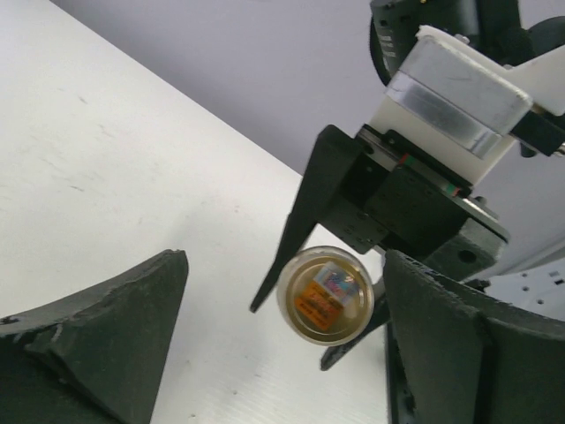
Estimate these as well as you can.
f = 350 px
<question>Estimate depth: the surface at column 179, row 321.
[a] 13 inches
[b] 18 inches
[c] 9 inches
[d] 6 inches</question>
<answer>a</answer>
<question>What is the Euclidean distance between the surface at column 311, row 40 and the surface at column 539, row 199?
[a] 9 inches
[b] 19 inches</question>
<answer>b</answer>
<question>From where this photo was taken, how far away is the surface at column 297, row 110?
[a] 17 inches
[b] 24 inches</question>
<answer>b</answer>
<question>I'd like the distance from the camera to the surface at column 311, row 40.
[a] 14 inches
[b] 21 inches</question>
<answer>b</answer>
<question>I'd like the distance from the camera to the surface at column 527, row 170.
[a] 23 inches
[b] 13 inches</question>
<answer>a</answer>
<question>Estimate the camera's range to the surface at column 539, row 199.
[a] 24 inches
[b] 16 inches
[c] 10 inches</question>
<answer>a</answer>
